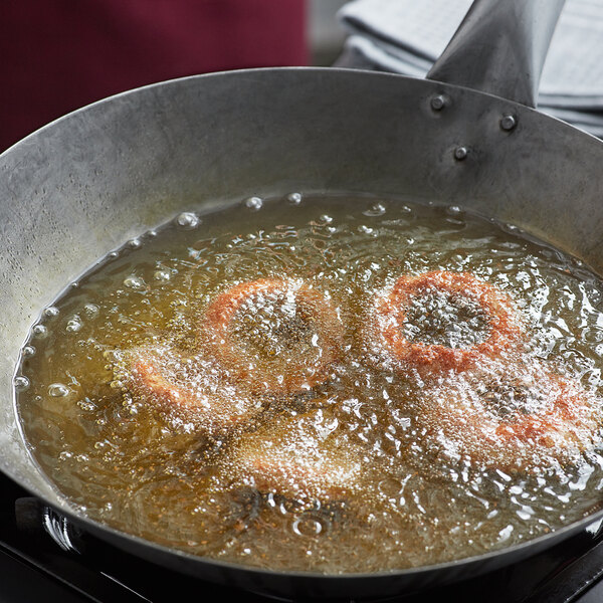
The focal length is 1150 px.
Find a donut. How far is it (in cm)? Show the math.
Location: (510, 417)
Edges: (417, 415), (596, 419)
Apparent span = √((596 - 417)² + (419 - 415)²) = 179 px
True span ≈ 8.5 cm
Distance from the camera = focal length × true span / apparent span = 1150 × 8.5 / 179 = 54.6 cm
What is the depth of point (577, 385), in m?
0.570
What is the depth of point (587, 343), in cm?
59.7
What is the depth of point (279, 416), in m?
0.547
